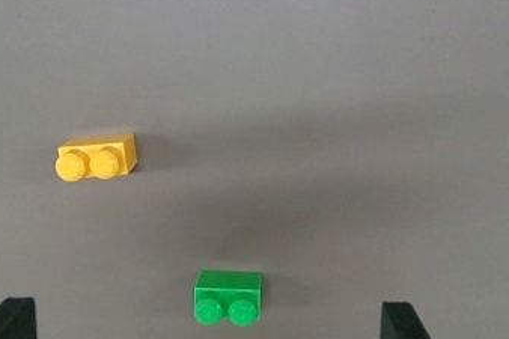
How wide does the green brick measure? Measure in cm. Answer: 6.2 cm wide.
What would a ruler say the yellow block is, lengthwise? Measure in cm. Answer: I'd guess 7.1 cm.
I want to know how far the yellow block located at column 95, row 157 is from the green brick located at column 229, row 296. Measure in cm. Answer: approx 18.0 cm
